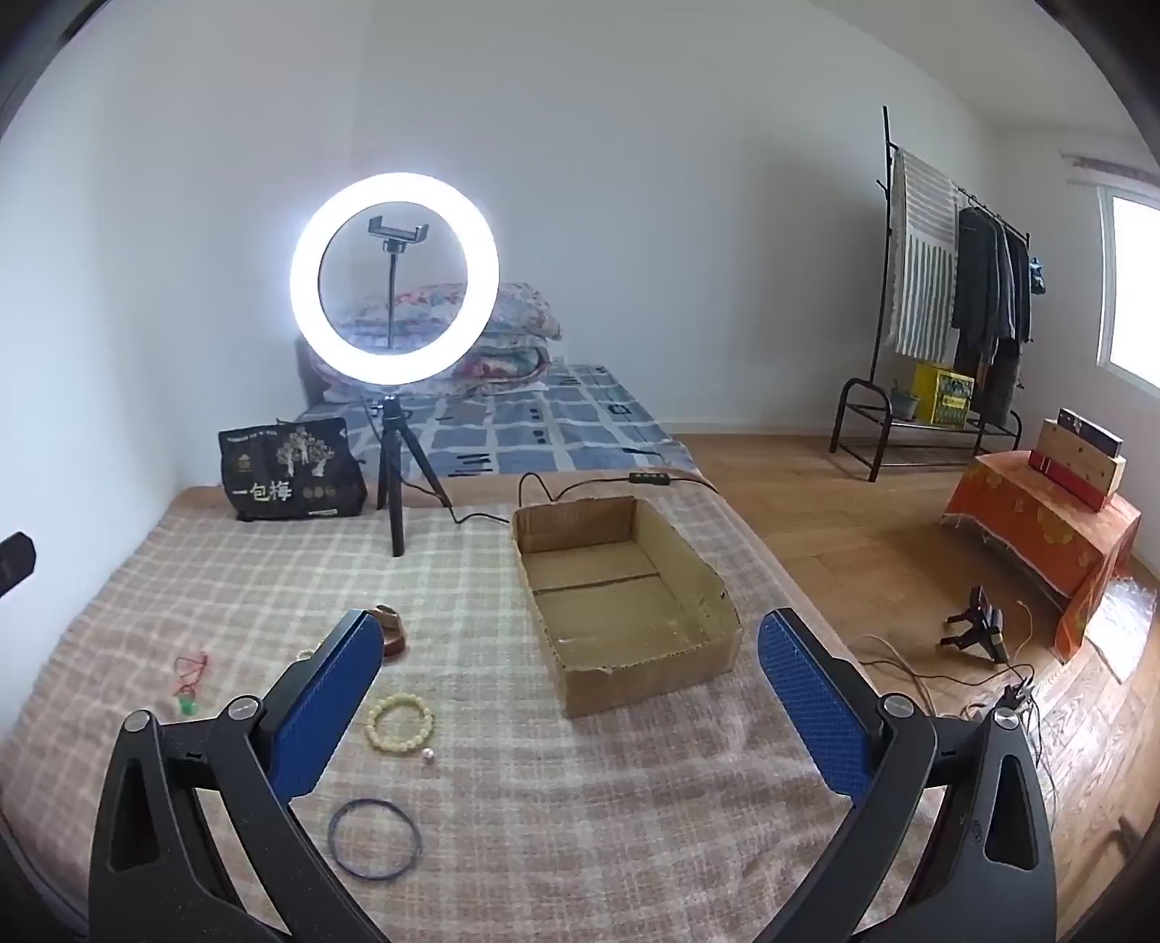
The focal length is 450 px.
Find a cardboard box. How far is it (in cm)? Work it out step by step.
Pixel: (634, 616)
Edge pixels: (535, 617), (709, 566)
Apparent size = √((709 − 535)² + (617 − 566)²) = 181 px
True size ≈ 18.4 cm
Depth = focal length × true size ÷ apparent size = 450 × 18.4 ÷ 181 = 45.7 cm
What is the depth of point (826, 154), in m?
1.392
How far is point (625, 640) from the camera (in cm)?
40.7
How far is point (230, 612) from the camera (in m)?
0.394
